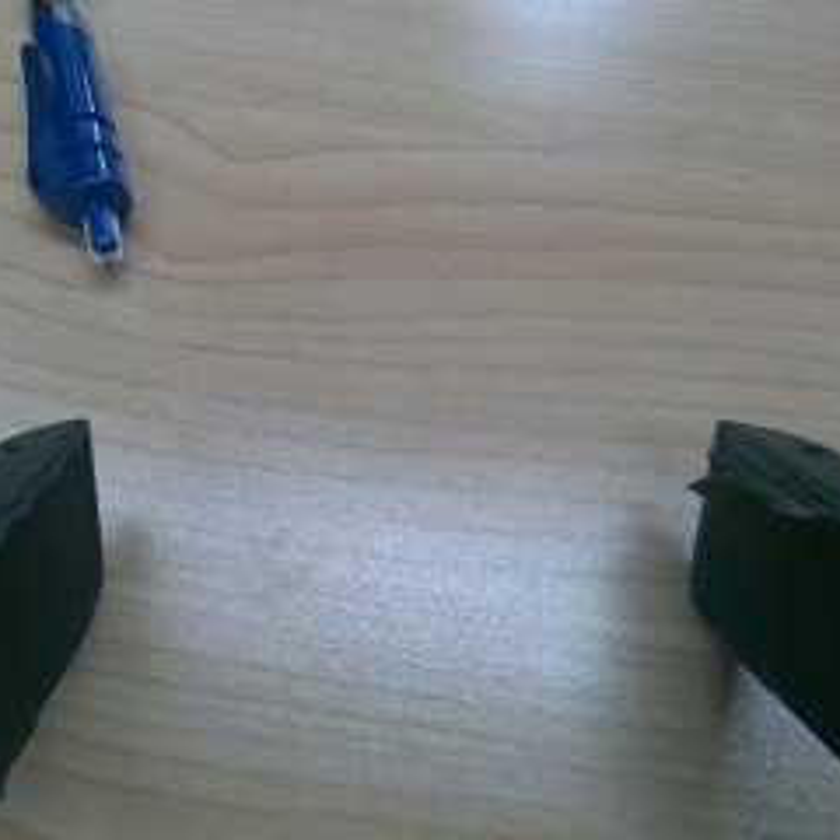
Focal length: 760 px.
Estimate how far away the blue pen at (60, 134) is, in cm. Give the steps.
True size ≈ 1.5 cm
Opposite edges: (28, 141), (114, 124)
Apparent size = √((114 − 28)² + (141 − 124)²) = 88 px
Distance from the camera = focal length × true size / apparent size = 760 × 1.5 / 88 = 13.0 cm
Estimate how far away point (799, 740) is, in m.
0.094
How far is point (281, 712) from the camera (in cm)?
9.5
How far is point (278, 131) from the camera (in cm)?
14.4
